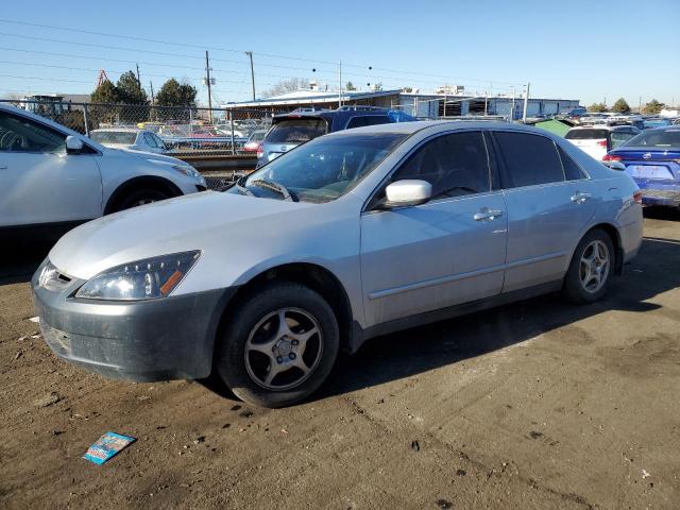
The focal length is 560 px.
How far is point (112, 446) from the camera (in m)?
2.809
